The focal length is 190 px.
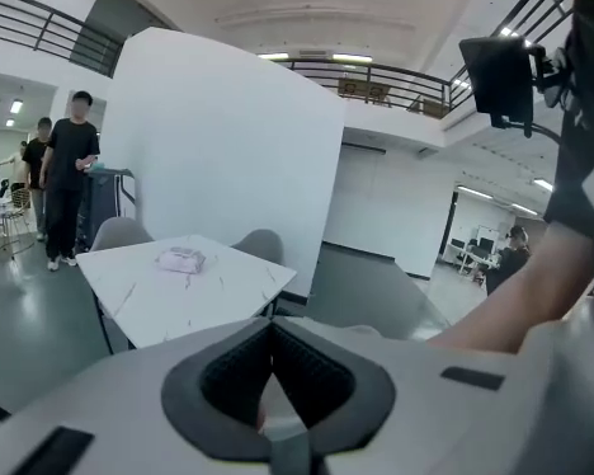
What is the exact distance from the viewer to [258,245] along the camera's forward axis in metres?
1.317

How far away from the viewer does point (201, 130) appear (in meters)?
1.671

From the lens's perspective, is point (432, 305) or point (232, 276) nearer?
point (232, 276)

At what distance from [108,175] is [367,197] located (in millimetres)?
4330

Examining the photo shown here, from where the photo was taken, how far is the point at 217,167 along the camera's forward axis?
1.737m

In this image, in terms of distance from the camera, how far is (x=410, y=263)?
13.142ft

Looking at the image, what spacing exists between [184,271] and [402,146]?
157.61 inches

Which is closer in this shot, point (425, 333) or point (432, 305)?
point (425, 333)

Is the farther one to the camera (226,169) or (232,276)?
(226,169)

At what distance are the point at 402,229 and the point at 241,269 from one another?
3964mm

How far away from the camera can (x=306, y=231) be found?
1.772m

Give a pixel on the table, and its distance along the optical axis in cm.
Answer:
[174,286], 54.3 cm

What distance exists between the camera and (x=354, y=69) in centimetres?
270.5

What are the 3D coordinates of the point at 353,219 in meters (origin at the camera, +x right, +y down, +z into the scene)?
(1.205, -0.379, 4.061)

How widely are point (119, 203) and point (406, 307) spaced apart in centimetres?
382.2

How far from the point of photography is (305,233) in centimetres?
177.6

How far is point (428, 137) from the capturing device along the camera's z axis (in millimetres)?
2453

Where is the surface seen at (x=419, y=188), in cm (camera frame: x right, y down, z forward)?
(253.3, -94.2, 361.3)
